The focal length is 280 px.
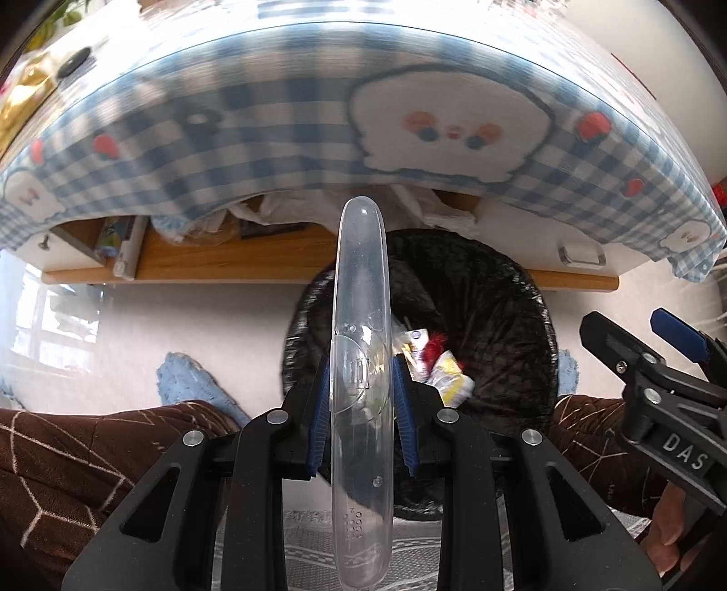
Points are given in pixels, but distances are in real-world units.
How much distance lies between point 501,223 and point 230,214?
0.332 metres

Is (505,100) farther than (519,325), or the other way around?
(519,325)

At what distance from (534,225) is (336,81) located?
26.1 cm

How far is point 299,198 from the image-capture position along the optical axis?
0.305 m

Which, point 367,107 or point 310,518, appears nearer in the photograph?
point 367,107

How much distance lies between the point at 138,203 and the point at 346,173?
0.149 m

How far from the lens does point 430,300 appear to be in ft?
1.154

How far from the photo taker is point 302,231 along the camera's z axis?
36.1 cm

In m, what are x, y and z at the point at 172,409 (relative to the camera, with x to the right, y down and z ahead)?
(-0.227, 0.133, 0.261)

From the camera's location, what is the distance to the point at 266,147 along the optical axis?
0.425ft

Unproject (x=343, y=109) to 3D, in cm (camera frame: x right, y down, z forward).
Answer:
(-0.8, -8.6, 10.7)

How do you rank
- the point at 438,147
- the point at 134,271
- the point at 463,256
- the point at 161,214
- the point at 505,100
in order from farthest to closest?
the point at 134,271 > the point at 463,256 > the point at 161,214 > the point at 438,147 > the point at 505,100

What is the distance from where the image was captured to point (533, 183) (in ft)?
0.469

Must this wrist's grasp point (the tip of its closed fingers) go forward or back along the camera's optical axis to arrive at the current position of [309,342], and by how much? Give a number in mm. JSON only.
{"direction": "forward", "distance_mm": 120}

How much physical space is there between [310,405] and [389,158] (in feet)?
0.426

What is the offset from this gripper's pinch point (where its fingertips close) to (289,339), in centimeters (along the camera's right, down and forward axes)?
(-6.1, 0.0, 10.2)

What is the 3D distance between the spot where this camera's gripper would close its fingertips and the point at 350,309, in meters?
0.031

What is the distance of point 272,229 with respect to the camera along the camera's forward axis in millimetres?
350

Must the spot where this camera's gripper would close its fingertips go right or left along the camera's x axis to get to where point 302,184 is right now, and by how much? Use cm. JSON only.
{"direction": "left", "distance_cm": 3.8}

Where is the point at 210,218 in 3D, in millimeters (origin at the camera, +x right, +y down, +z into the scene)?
(-202, -107, 324)

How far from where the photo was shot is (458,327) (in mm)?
376

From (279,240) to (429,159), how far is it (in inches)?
10.44

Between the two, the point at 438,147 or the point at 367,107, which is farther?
the point at 438,147

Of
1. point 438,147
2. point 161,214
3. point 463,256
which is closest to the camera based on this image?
point 438,147

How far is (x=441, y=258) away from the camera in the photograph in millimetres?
285

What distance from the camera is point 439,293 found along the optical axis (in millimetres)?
337

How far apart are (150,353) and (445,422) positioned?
0.603 metres
